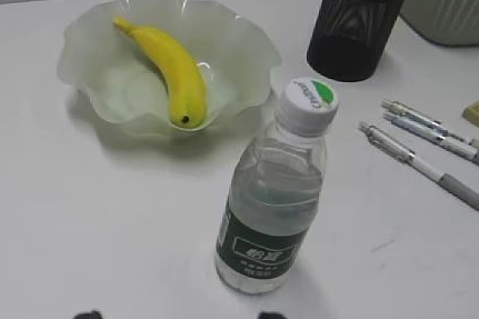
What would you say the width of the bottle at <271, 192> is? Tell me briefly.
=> A gripper closing on the bottle at <271, 192> needs an opening of about 5.5cm.
